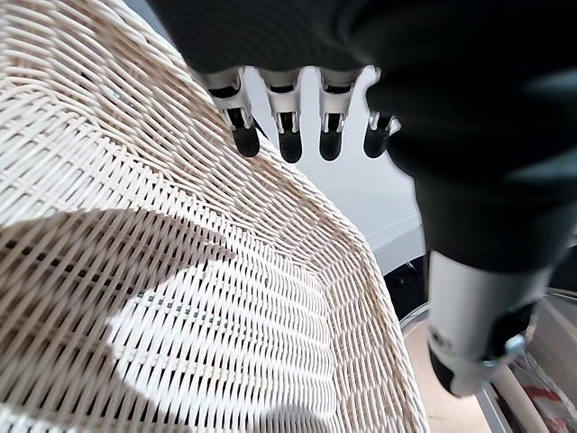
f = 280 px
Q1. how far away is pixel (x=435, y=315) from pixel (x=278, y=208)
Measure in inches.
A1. 6.9 inches

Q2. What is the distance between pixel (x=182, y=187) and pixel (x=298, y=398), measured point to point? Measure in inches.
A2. 6.6 inches

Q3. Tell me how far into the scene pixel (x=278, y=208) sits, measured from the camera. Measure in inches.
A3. 9.5 inches

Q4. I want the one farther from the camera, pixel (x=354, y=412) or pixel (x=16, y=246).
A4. Pixel (x=354, y=412)

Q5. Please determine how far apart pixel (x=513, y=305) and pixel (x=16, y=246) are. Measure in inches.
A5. 6.7 inches

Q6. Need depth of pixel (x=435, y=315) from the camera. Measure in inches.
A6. 3.1 inches

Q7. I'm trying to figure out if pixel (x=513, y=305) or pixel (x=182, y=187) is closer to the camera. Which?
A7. Pixel (x=513, y=305)

